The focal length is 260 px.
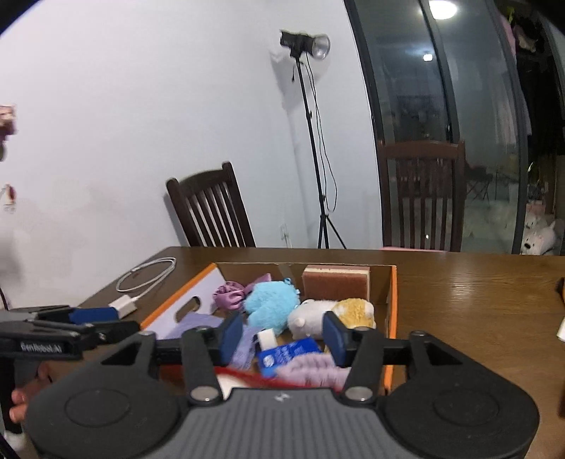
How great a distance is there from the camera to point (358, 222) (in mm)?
1888

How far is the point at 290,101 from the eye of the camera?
5.464ft

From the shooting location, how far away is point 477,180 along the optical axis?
1.501 meters

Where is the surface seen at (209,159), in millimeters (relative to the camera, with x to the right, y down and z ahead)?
(-330, -426, 1083)

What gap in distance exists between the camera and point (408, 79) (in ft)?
4.545

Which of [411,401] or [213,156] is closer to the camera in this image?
[411,401]

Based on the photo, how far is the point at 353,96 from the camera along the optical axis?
150.3cm

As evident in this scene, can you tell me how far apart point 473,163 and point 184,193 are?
1.882 meters

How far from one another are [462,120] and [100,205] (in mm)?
2100

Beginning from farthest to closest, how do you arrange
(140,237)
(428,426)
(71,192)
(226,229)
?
(226,229) > (140,237) > (71,192) > (428,426)

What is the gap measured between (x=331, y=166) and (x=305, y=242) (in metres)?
0.616

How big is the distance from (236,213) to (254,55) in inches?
43.06

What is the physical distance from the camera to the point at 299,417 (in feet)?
0.158

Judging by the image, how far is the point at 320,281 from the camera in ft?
1.254

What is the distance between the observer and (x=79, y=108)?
51.5cm

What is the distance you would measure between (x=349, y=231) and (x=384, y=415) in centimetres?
197.4

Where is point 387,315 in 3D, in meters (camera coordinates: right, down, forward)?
(0.147, 0.085, 0.345)

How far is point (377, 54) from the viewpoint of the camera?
137.6cm

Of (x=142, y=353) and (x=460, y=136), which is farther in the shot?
(x=460, y=136)

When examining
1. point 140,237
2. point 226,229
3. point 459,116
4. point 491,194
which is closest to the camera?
point 140,237

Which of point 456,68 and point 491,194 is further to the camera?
point 491,194

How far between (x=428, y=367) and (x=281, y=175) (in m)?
1.736

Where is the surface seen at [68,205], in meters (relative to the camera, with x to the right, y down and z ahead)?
(-0.605, -0.139, 0.547)
